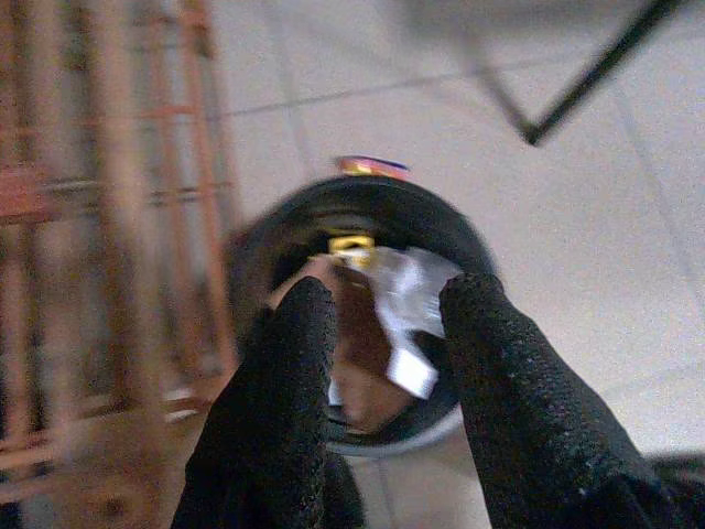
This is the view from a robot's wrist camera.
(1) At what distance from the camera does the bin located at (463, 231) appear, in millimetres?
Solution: 443 millimetres
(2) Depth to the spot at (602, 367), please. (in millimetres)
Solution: 684 millimetres
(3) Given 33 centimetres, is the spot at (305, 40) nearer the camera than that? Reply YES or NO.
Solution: NO
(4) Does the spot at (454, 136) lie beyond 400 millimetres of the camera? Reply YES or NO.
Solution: YES
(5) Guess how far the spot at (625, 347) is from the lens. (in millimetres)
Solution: 695 millimetres
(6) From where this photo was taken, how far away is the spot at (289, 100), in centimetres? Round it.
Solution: 72 centimetres
